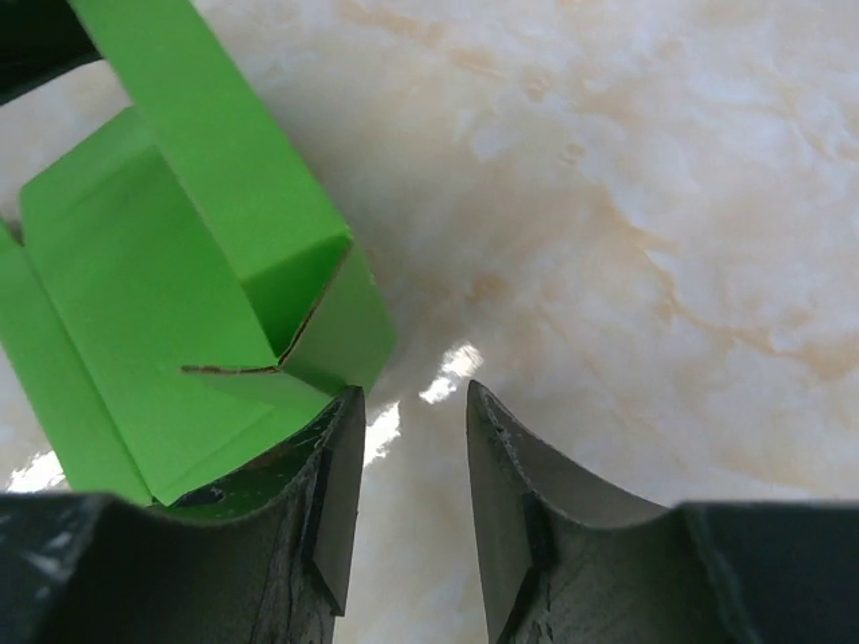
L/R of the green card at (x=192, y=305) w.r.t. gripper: left
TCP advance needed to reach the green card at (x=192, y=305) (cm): 5
